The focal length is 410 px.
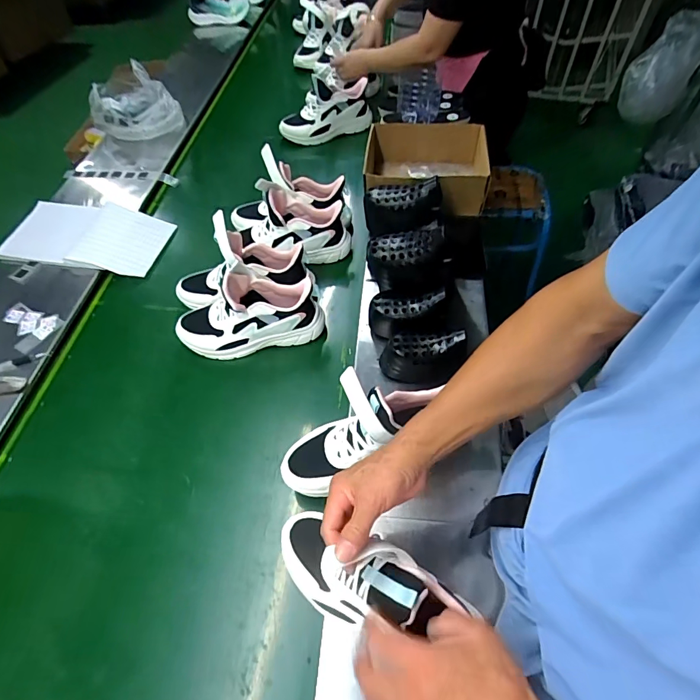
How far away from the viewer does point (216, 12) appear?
163.8cm

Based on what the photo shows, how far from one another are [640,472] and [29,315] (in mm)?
990

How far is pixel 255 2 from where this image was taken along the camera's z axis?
1.732 metres

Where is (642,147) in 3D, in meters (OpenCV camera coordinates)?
(1.547, -1.070, 2.184)

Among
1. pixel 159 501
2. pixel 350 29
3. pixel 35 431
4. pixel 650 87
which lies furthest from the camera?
pixel 650 87

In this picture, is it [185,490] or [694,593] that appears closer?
[694,593]

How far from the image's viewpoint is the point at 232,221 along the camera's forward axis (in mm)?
951

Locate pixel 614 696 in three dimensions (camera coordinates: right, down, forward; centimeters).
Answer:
(17.5, 23.0, 27.3)

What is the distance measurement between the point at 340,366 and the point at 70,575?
50.4cm

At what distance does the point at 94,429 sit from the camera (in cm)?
70.5

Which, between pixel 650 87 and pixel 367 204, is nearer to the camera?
pixel 367 204

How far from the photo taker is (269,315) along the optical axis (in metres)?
0.721

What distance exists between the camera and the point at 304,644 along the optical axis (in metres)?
0.520

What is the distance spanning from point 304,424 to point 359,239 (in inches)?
18.69

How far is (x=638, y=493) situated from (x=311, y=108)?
48.66 inches

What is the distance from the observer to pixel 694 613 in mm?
217

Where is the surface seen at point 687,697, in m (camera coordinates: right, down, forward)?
(0.182, 0.188, 0.223)

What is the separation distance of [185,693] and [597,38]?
285.0cm

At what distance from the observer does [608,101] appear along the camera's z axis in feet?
7.365

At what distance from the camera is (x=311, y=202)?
2.921 ft

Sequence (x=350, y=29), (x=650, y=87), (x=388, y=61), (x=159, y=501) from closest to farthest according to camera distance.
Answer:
(x=159, y=501) < (x=388, y=61) < (x=350, y=29) < (x=650, y=87)

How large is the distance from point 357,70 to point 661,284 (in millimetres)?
1250

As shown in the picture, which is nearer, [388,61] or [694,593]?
[694,593]
